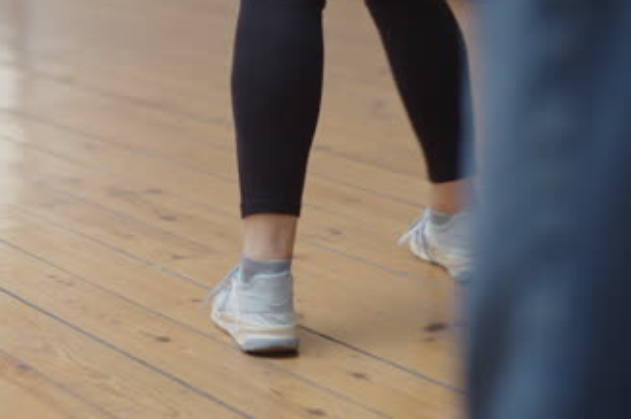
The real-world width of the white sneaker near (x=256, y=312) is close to 0.11 meters.
